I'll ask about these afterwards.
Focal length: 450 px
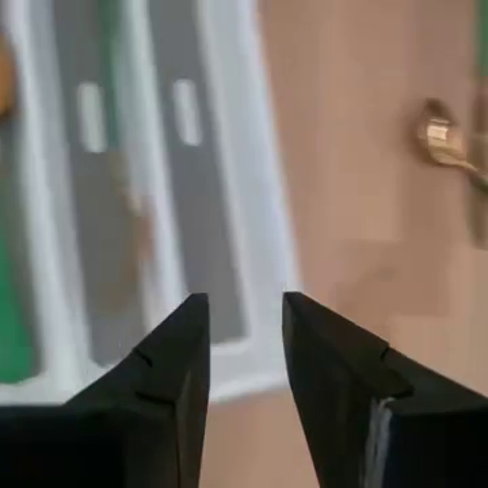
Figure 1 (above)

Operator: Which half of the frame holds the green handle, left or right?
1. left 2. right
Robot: 1
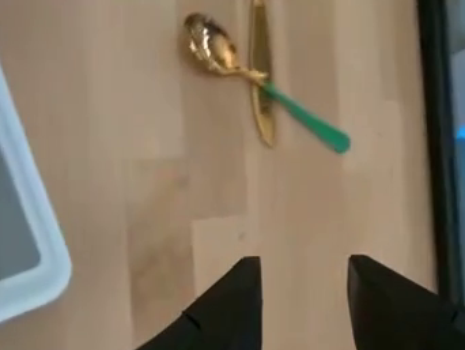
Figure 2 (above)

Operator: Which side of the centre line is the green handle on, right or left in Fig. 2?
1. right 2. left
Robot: 1
